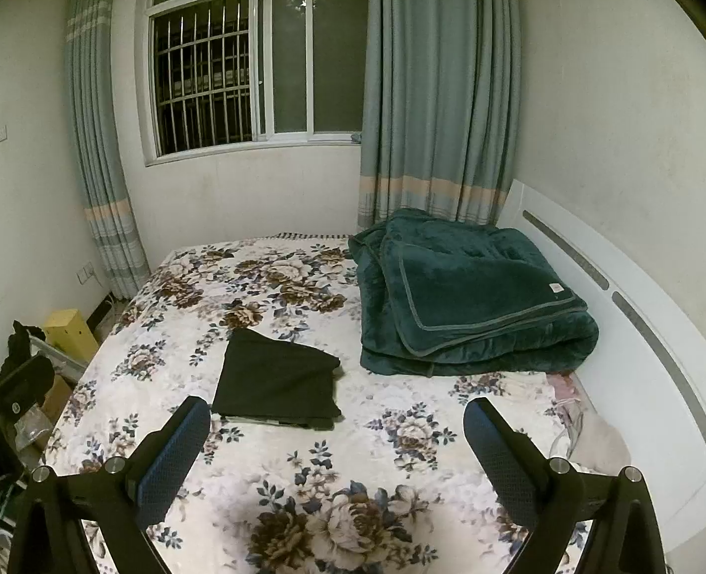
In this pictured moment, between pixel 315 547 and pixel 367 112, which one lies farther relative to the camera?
pixel 367 112

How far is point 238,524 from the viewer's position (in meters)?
0.488

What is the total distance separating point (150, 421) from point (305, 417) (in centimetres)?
47.2

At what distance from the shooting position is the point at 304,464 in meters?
0.645

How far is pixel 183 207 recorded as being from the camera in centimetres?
170.7

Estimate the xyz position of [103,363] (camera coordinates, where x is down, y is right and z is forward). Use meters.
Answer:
(0.274, -0.963, 0.857)

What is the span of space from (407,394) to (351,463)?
0.895 ft

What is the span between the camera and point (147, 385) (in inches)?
30.67

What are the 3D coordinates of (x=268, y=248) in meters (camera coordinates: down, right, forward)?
(-0.201, -0.428, 1.507)

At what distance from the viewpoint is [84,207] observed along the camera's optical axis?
1.429m

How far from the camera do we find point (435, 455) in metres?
0.679

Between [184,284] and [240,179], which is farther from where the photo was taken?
[240,179]

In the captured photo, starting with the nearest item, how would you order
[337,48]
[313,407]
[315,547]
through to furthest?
[315,547]
[313,407]
[337,48]

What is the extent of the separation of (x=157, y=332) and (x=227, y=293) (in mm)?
338

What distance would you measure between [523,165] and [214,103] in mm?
1890

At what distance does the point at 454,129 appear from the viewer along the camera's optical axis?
1452 mm

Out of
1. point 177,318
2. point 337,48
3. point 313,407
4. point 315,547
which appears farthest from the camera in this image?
point 337,48

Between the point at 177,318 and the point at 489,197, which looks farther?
the point at 489,197

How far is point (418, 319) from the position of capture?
2.547 feet

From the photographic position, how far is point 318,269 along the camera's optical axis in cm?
135.9

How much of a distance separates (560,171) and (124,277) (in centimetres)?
273.6

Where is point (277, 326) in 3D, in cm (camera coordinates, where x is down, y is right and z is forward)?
(13.9, -26.5, 104.9)

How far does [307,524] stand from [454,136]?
70.21 inches
